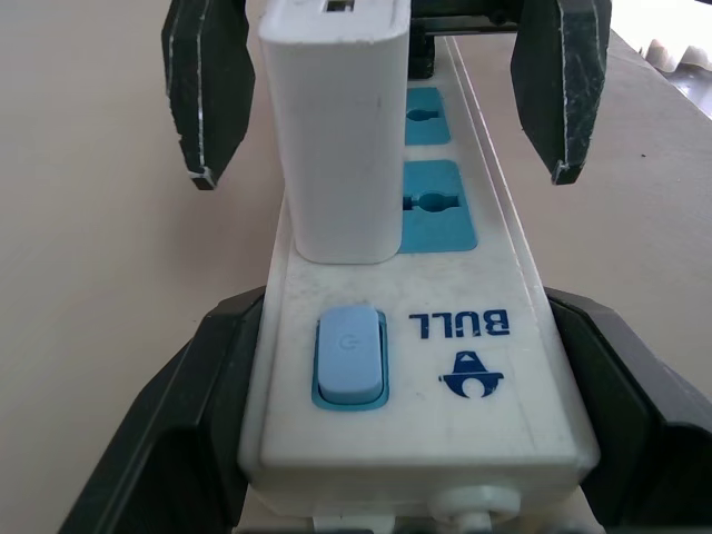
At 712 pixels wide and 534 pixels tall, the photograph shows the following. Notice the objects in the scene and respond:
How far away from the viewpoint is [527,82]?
99 mm

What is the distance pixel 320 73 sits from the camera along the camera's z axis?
68 mm

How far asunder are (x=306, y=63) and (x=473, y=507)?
74mm

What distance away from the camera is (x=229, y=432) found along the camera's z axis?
67 millimetres

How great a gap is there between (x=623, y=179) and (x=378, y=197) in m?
0.121

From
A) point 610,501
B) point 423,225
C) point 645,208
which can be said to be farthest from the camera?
point 645,208

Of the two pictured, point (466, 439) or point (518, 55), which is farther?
point (518, 55)

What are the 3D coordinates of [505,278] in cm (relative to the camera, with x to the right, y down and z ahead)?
(3.0, 0.2, 8.9)

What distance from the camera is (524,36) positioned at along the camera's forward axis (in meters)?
0.100

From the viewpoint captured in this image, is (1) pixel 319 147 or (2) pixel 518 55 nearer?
(1) pixel 319 147

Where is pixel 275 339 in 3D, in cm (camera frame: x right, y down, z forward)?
(-1.5, 1.4, 8.3)

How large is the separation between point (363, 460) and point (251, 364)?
0.027 meters

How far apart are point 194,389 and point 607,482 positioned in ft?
0.209

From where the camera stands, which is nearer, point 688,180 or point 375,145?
point 375,145

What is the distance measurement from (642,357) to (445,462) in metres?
0.035

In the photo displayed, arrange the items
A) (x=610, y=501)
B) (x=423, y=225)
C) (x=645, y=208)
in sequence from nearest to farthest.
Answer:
(x=610, y=501) < (x=423, y=225) < (x=645, y=208)

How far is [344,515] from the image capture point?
80 mm

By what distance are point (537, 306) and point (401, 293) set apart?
0.087 feet

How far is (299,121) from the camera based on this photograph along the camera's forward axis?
7.3cm

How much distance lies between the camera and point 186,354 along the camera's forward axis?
73mm

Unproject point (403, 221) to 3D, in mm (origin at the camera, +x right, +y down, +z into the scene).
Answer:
(11, -11, 102)

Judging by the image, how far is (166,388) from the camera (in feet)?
0.217

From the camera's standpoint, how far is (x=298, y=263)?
9.7cm
